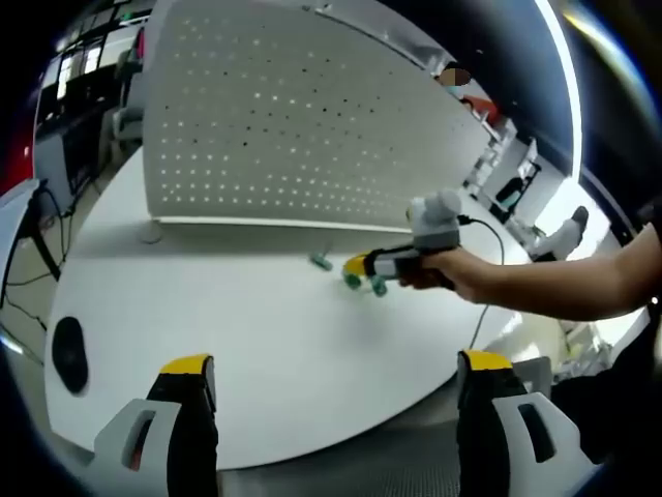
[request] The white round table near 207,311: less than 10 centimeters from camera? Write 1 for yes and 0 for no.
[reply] 0
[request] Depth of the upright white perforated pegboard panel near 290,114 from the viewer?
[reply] around 27.0 centimeters
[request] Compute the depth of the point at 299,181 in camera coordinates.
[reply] around 36.9 centimeters
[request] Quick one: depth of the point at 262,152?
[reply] around 30.2 centimeters
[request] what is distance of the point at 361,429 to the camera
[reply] around 20.9 centimeters
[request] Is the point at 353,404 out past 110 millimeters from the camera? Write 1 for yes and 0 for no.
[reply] 1
